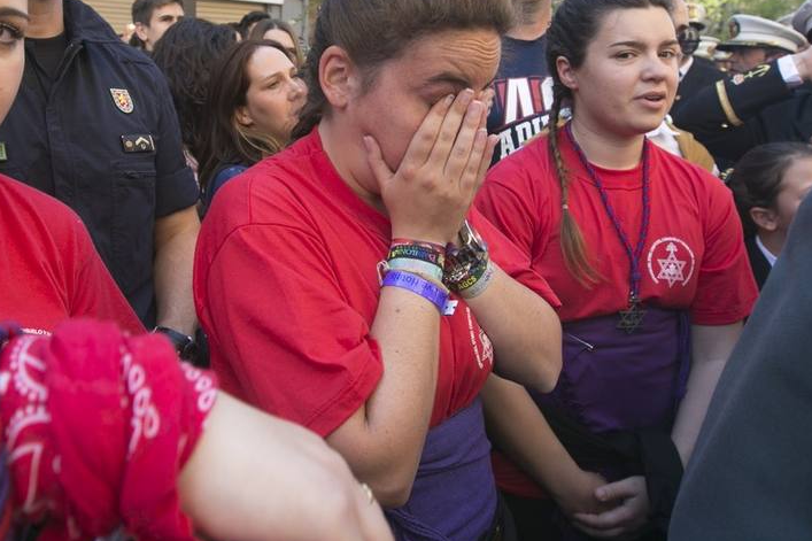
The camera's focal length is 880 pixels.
[request] Distance of the purple lanyard seen at (615,223) from the lens?
[reply] roughly 44.9 inches
[request] Find the distance between the police officer in black uniform seen at (82,66) and the camera.
[reply] roughly 47.6 inches
